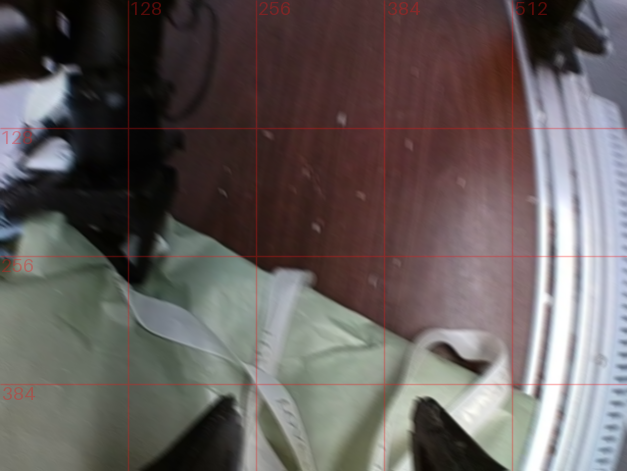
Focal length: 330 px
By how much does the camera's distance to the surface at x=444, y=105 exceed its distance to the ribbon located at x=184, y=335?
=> Approx. 3 inches.
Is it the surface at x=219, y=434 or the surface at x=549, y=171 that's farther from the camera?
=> The surface at x=549, y=171.
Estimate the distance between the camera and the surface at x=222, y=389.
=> Approx. 8 inches.
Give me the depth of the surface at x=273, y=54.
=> Approx. 12 inches.
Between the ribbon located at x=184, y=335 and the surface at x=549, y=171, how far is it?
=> Approx. 13 inches.
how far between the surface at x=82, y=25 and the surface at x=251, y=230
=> Approx. 8 inches.
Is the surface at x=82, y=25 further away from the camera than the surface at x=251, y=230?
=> No.
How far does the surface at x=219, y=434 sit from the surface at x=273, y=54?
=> Approx. 14 inches.
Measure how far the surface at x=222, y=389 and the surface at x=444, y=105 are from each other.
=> Approx. 12 inches.
